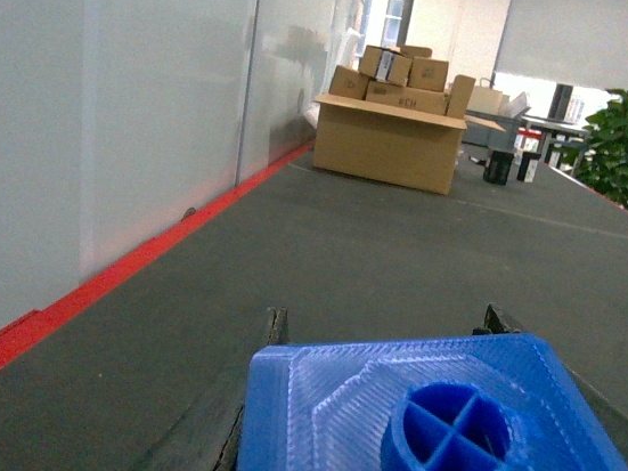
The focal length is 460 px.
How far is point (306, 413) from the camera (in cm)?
6.3
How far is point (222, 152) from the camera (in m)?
1.111
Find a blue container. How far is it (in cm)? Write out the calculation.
Location: (484, 403)
Edges: (245, 402), (585, 402)
Apparent size = 585 - 245 = 340 px
Physical size ~ 4.8 cm
Depth = focal length * physical size / apparent size = 460 * 4.8 / 340 = 6.5 cm
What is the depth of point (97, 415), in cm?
41.7
